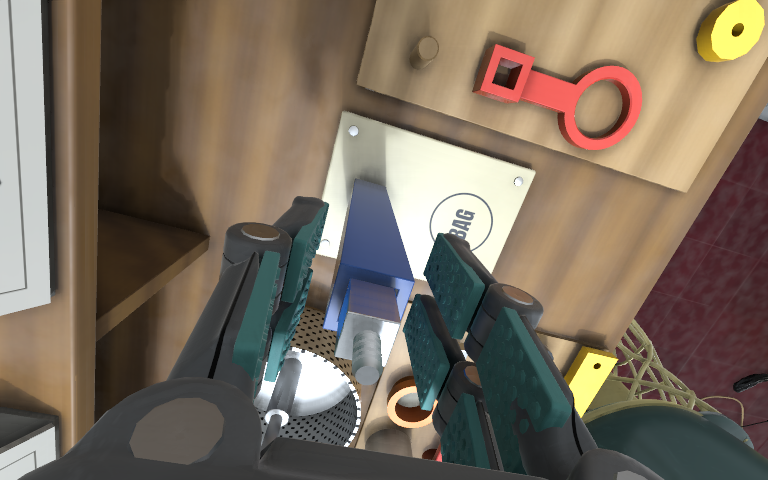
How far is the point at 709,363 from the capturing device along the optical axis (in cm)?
141.7

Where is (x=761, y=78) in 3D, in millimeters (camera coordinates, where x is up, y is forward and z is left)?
(130, 268, -305)

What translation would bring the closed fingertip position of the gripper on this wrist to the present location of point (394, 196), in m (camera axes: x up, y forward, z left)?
(0.055, 0.147, -0.014)

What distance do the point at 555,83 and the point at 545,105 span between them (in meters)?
0.016

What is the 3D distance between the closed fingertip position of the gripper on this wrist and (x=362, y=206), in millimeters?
71

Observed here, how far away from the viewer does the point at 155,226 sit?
274mm

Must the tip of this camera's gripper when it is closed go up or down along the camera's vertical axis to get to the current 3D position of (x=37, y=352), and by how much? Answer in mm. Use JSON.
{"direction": "down", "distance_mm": 31}

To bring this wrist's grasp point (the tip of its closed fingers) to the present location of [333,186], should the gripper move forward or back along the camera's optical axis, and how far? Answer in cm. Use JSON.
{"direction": "forward", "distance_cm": 14.1}

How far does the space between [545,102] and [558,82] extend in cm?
1.6

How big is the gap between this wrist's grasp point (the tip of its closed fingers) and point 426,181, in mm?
164

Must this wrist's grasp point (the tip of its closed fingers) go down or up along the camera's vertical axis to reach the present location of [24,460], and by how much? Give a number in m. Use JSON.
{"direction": "down", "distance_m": 0.080}

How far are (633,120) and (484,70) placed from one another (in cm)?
12.7

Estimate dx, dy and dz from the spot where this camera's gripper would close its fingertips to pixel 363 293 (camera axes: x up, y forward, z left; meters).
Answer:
(0.003, -0.023, 0.001)

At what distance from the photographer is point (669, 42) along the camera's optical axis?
0.250 m

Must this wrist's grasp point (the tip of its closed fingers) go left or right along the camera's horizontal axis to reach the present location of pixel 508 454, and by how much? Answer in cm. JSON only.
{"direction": "right", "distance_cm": 3.0}

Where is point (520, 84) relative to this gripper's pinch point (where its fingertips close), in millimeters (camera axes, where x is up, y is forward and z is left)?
(130, 108, -103)

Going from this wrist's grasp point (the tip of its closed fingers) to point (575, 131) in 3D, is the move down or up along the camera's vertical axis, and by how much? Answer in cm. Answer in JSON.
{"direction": "up", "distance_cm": 10.4}

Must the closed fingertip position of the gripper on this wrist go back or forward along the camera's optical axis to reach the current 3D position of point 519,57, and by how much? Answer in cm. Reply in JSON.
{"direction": "forward", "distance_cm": 10.2}

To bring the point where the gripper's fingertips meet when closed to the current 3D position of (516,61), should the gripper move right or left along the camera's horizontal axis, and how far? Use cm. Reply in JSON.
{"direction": "right", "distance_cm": 9.8}

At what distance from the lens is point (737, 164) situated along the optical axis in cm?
112.4
